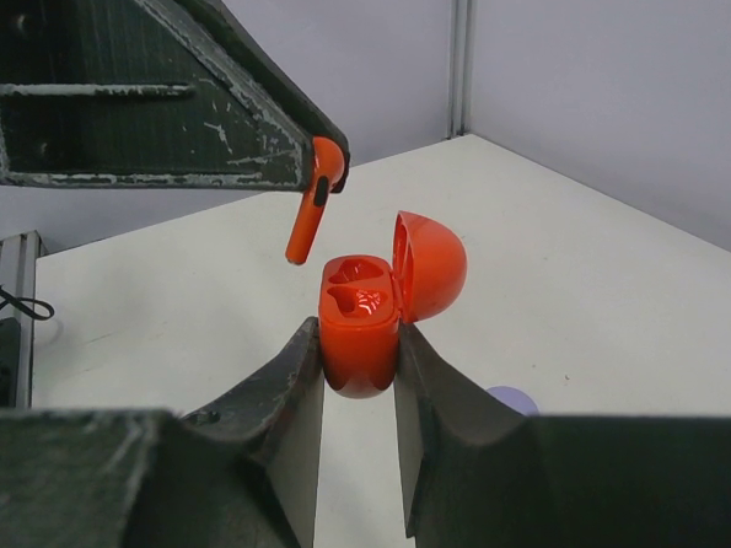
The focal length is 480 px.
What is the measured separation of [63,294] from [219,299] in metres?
0.189

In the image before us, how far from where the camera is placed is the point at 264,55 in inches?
5.25

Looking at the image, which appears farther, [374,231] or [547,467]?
[374,231]

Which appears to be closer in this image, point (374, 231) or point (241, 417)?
point (241, 417)

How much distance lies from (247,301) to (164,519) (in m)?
0.487

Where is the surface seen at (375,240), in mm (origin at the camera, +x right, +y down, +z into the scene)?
(12, -42, 592)

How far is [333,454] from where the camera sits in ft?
1.181

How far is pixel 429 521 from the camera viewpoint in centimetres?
7.1

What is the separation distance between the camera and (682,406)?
0.374 m

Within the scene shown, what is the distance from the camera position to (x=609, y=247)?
54.9cm

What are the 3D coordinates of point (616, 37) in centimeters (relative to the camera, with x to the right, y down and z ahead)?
(31.2, -29.4, 58.7)

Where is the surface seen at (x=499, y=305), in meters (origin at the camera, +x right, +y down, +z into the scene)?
(0.135, 0.032, 0.481)

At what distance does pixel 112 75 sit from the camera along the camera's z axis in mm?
119

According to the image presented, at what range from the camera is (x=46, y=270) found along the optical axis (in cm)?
58.5

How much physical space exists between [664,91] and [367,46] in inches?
17.02

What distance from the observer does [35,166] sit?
12.4cm

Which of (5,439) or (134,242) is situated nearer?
(5,439)

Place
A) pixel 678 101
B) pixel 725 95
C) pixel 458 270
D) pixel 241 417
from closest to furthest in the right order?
1. pixel 241 417
2. pixel 458 270
3. pixel 725 95
4. pixel 678 101

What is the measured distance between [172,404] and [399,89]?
649mm

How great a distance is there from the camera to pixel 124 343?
1.543ft

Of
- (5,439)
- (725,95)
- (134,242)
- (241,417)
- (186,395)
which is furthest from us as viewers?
(134,242)

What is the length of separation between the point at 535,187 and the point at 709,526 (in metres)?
0.696

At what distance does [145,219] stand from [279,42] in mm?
336
